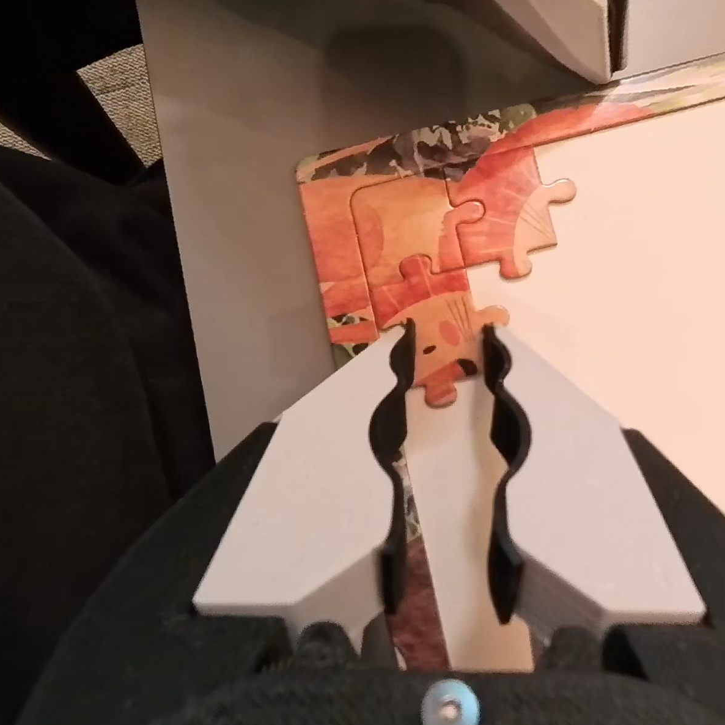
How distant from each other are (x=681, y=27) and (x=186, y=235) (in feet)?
0.593

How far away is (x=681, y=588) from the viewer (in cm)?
5.8

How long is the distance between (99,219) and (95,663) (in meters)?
0.185

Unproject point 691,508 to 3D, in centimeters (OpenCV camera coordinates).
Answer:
(5.2, 2.3, 6.8)

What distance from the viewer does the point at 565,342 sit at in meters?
0.147

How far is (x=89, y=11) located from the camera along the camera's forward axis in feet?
0.798

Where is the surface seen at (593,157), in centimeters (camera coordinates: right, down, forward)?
(7.8, -6.7, 15.1)

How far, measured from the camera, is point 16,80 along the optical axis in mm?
271

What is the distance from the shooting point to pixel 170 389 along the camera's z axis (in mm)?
175

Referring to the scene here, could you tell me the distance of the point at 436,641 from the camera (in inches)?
5.78

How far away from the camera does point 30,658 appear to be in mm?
134

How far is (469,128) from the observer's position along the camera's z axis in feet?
0.532

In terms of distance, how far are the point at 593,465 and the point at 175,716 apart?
2.62 inches

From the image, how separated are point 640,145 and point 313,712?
0.174 metres

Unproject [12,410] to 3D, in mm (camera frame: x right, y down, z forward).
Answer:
(-82, 12, 139)

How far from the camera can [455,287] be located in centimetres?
15.8
